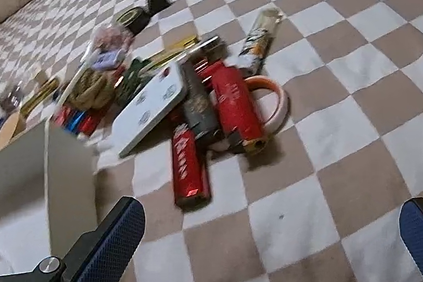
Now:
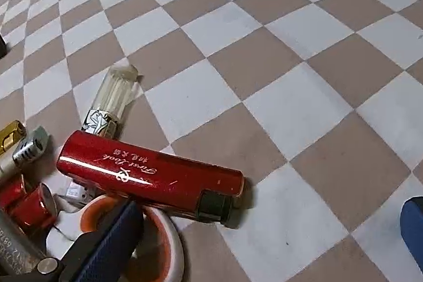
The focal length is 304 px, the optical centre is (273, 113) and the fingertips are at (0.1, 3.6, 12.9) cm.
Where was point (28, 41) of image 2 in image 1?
out of view
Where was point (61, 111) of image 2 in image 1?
[229, 29]
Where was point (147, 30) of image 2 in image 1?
out of view
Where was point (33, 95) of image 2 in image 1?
[203, 23]
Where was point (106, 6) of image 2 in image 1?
out of view
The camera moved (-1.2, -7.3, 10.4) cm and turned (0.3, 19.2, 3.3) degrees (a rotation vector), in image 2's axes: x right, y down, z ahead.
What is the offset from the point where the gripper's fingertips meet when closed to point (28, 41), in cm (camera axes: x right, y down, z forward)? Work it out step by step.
Same point in image 1: out of view, so can't triangulate
Depth ≈ 19.7 cm
Right of the camera ≈ -21.6 cm
Down from the camera ≈ -6.4 cm
From the fingertips = (right, down, depth) − fingertips = (-21.6, -6.4, 19.7) − (0.1, 3.6, 12.9) = (-21.7, -10.0, 6.8) cm
If I closed now, would that point be between the fingertips? no
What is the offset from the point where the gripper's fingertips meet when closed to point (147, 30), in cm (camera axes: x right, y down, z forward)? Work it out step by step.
Same point in image 1: out of view, so can't triangulate
Depth ≈ 18.5 cm
Right of the camera ≈ -8.5 cm
Down from the camera ≈ -5.5 cm
From the fingertips = (right, down, depth) − fingertips = (-8.5, -5.5, 18.5) − (0.1, 3.6, 12.9) = (-8.6, -9.1, 5.6) cm
If I closed now, would that point be between the fingertips? no
